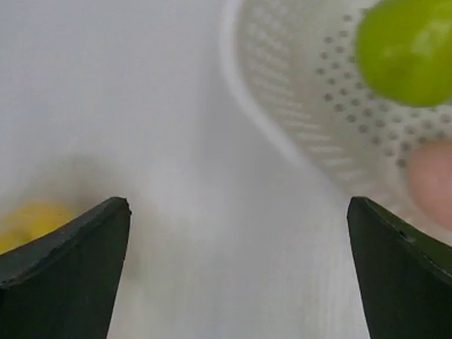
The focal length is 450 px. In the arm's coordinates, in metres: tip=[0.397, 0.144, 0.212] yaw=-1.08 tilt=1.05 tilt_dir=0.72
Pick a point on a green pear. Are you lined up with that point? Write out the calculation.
Green pear: at (430, 34)
Spot straight below the gripper: (336, 206)
Offset right in the image ≈ 0.067 m
Offset up in the image ≈ 0.096 m
Image right, in the arm's axes = (cos(yaw), sin(yaw)) = (cos(-1.08), sin(-1.08)) = (0.471, -0.882)
Image up, in the arm's axes = (-sin(yaw), cos(yaw)) = (0.882, 0.471)
Move = offset right · image right + offset up · image up = 0.067 · (0.471, -0.882) + 0.096 · (0.882, 0.471) = (0.116, -0.014) m
Goal = tip + move = (0.397, 0.144) + (0.116, -0.014) = (0.513, 0.130) m
Distance to move = √(0.116² + (-0.014)²) = 0.117 m
Lined up (within 0.02 m)? 0.117 ≥ 0.02, so no
